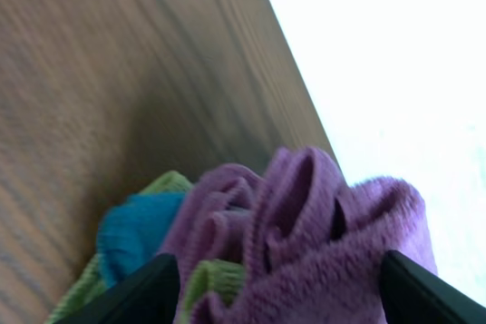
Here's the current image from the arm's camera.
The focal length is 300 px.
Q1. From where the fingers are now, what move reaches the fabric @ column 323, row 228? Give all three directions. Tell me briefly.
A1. Estimate: 0.7 inches to the right, 0.4 inches up and 0.2 inches forward.

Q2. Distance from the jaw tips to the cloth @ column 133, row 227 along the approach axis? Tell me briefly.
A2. Something like 1.7 inches.

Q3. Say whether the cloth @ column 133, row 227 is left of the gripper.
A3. Yes

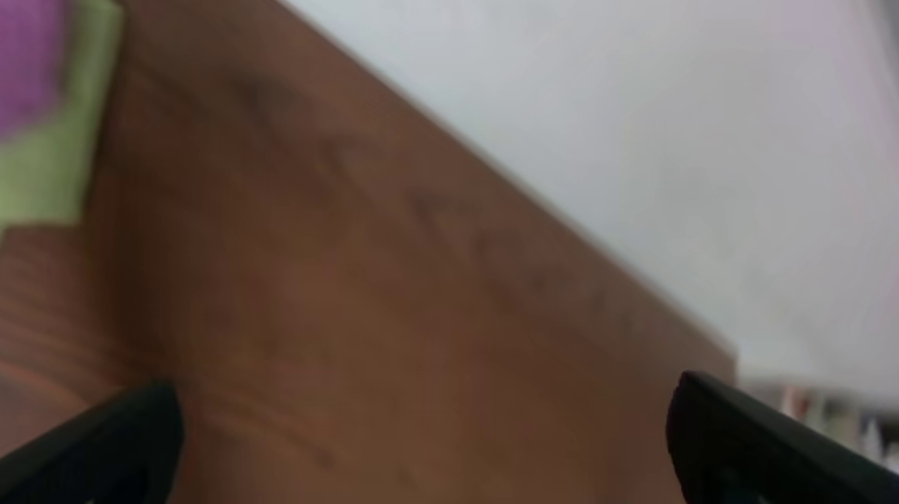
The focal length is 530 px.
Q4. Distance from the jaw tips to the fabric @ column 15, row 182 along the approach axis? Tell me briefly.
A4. Something like 7.1 inches.

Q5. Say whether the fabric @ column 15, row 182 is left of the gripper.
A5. Yes

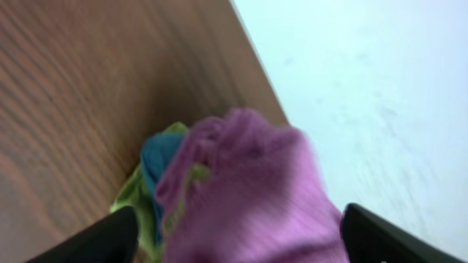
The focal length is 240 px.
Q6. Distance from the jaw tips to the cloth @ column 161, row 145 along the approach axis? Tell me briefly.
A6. Something like 4.6 inches.

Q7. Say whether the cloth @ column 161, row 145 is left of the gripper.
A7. Yes

